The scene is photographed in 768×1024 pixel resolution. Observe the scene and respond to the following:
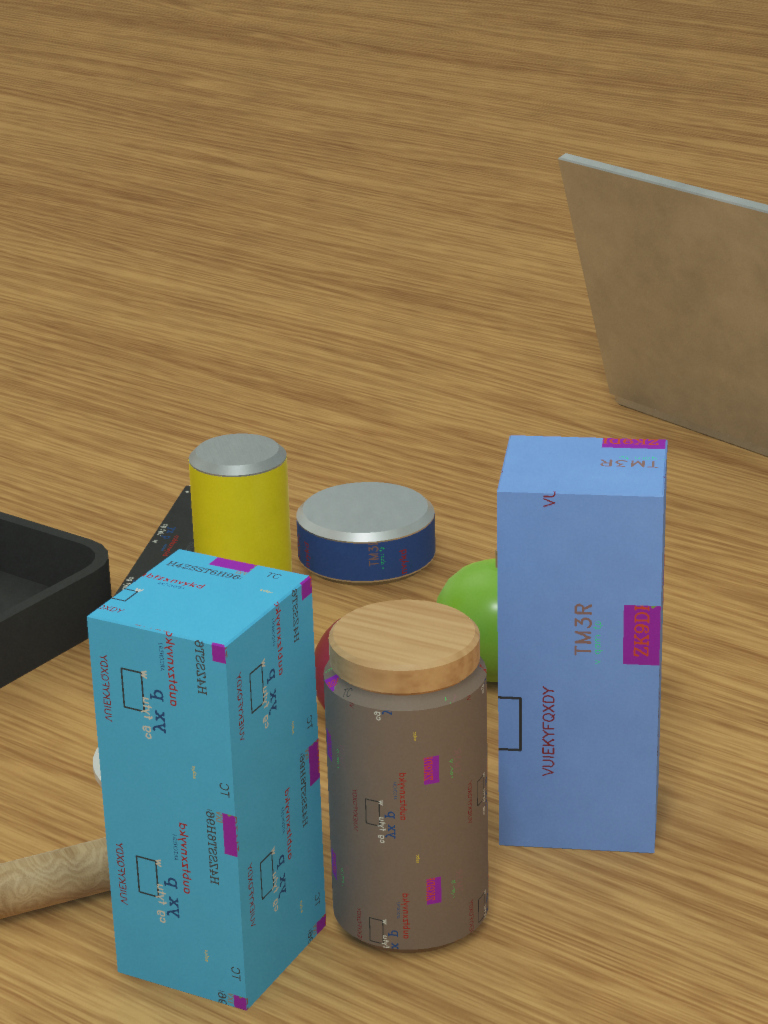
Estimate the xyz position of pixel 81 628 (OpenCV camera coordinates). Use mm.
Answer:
(-175, 67, 1342)

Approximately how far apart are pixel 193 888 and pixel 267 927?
0.041 m

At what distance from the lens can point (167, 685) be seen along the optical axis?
0.967 meters

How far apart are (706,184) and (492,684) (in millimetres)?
996

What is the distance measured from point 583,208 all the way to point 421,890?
65.9cm

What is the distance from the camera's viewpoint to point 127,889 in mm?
1023

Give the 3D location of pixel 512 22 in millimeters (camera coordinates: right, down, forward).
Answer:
(156, -594, 2819)

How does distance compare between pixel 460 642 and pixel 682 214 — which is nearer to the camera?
pixel 460 642

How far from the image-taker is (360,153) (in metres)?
2.295

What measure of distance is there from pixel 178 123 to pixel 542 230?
53.6 centimetres

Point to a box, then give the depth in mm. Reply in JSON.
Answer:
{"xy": [210, 774], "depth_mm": 974}

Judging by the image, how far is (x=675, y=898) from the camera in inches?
42.91

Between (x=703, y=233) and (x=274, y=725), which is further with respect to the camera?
(x=703, y=233)

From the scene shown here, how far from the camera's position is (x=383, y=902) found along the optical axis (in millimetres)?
1039

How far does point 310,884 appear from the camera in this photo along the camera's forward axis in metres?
1.053

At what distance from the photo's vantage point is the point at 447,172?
2.225 metres

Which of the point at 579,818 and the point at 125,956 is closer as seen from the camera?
the point at 125,956

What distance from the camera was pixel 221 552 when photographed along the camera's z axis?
1.254 m
